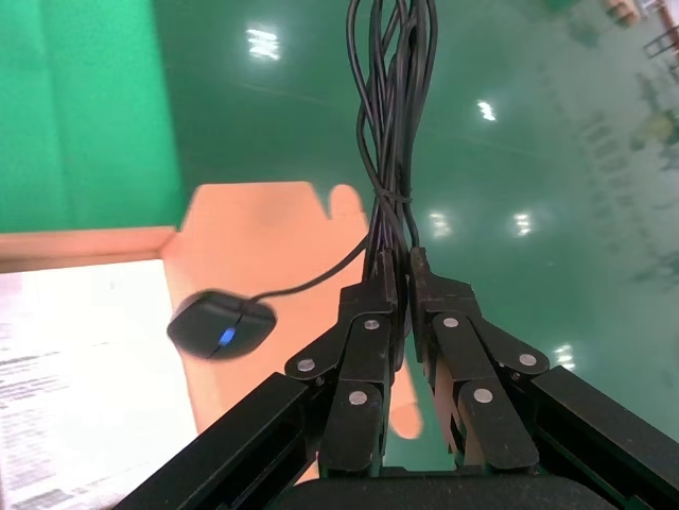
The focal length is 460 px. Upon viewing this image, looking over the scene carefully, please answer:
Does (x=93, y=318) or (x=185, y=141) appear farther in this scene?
(x=185, y=141)

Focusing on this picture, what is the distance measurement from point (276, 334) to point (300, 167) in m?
0.27

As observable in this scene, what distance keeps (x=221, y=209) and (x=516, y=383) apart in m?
0.42

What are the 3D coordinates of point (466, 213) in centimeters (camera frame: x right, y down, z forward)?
(22.7, -7.4, 81.1)

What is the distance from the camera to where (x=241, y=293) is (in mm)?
466

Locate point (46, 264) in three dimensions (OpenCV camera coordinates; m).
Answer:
(-0.259, 0.008, 0.428)

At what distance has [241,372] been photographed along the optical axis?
444 millimetres

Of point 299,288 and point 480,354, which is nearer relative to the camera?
point 480,354

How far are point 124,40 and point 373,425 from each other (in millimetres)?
598

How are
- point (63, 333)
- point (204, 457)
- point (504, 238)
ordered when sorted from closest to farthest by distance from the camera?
point (204, 457) < point (63, 333) < point (504, 238)

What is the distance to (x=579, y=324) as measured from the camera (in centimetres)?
91.3

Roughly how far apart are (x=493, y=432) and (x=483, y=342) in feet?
0.10

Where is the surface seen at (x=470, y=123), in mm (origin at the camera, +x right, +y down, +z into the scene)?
(266, -265, 922)

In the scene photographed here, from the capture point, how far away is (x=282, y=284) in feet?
1.62

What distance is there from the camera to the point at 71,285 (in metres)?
0.43

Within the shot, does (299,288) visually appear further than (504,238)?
No

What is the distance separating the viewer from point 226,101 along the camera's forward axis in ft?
2.00

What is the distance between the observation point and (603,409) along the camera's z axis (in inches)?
3.32

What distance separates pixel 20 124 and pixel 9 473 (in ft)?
1.00

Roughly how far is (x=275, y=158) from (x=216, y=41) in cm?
17.7

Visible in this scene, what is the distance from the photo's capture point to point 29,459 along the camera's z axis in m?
0.38

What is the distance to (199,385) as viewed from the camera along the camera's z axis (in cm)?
44.9

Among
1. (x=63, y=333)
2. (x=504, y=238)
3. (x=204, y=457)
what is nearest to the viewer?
(x=204, y=457)
